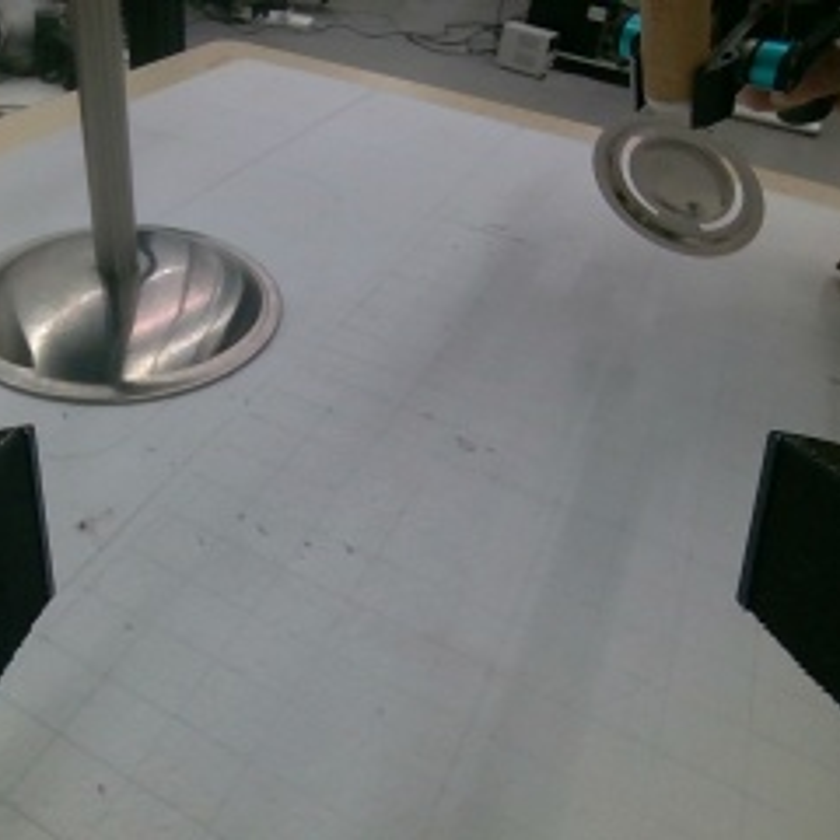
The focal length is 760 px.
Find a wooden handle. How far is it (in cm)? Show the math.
Pixel: (666, 57)
Edges: (642, 54), (708, 54)
Size in the image = 708 - 642 = 66 px
Actual size ≈ 2.1 cm
Distance from the camera = focal length × actual size / size in the image = 760 × 2.1 / 66 = 24.2 cm
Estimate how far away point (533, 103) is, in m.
2.63
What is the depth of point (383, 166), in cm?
51.1
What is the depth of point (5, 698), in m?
0.20
